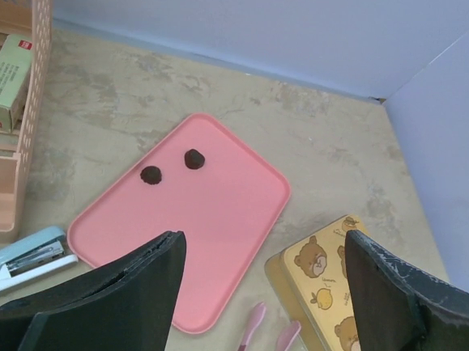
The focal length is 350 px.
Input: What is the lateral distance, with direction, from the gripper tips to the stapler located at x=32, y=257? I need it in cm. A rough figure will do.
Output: 27 cm to the left
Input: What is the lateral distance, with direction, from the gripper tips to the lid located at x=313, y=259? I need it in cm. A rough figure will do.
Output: 6 cm to the right
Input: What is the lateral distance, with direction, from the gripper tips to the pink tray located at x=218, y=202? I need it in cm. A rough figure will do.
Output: 9 cm to the left
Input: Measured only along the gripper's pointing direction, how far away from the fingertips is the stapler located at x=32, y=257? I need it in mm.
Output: approx. 110 mm
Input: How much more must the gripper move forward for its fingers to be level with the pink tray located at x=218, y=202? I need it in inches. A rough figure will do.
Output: approx. 10 in
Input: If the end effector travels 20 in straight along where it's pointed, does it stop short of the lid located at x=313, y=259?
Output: nope
